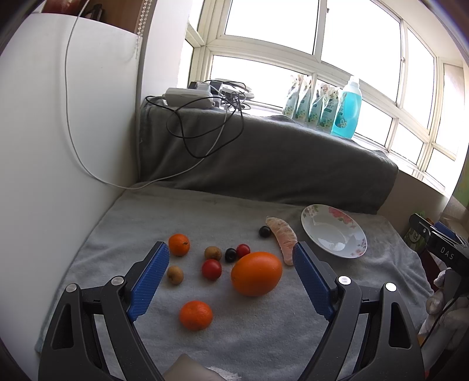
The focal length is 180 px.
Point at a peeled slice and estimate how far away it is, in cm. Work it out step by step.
Pixel: (284, 235)
Opposite edges: (277, 242), (295, 234)
Size in the image = sqrt((295 - 277)^2 + (242 - 234)^2) = 20 px
Physical size: about 3.8 cm
Depth = focal length * physical size / size in the image = 180 * 3.8 / 20 = 34.2 cm
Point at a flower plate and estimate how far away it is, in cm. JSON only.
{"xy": [334, 231], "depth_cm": 38.5}
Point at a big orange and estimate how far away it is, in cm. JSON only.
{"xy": [256, 273], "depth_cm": 21.3}
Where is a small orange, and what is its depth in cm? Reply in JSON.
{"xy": [196, 315], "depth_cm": 17.2}
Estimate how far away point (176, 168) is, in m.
0.45
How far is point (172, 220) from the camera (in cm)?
34.5
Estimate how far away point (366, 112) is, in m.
1.00
